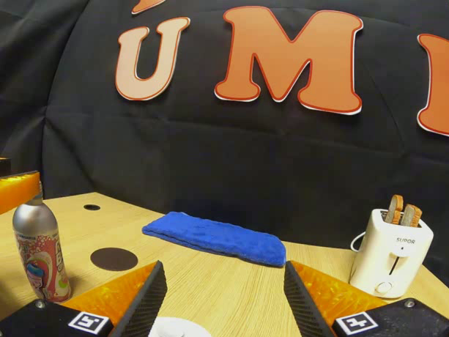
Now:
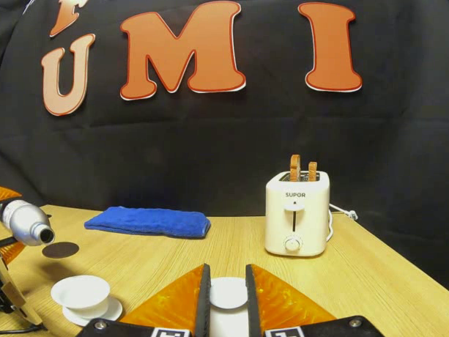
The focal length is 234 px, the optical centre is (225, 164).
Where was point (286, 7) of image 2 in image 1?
[404, 33]
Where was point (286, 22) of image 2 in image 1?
[403, 49]
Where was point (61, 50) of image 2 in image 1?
[146, 29]
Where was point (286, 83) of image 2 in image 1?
[398, 116]
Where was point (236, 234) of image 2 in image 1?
[315, 268]
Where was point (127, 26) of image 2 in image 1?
[232, 17]
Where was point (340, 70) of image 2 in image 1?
out of view
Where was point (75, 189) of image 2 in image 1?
[135, 184]
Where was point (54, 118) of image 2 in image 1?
[126, 102]
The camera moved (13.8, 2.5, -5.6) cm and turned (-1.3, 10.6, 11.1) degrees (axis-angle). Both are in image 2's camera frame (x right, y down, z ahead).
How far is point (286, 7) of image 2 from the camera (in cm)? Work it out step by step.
Match in image 1: (404, 33)
Lens distortion: too large to triangulate
Depth by eye ~ 49.2 cm
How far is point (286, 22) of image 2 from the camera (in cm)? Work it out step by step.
Match in image 1: (403, 49)
Lens distortion: too large to triangulate
Depth by eye ~ 50.4 cm
